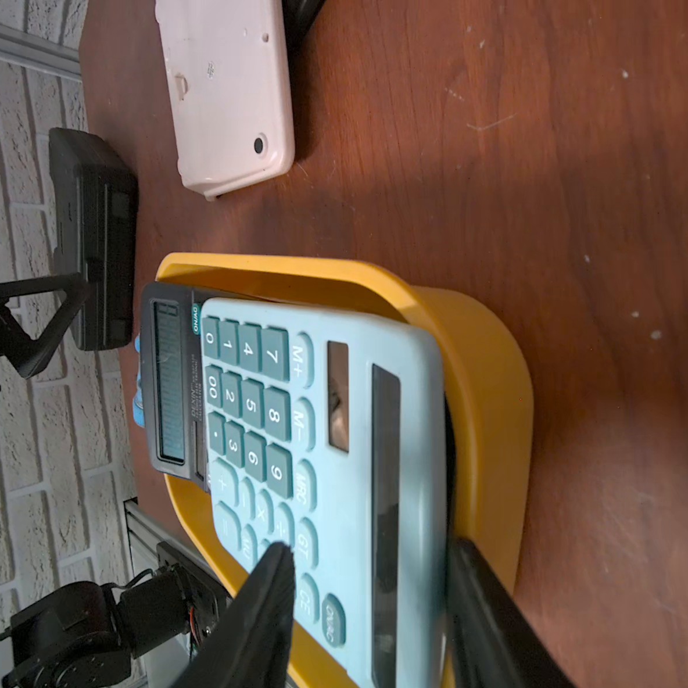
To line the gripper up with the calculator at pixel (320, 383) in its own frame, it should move 1.6 centimetres to the left and 2.9 centimetres up.
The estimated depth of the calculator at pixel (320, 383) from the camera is 11.0 centimetres.
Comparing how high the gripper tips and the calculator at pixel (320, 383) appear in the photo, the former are lower.
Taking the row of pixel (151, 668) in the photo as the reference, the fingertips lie above it.
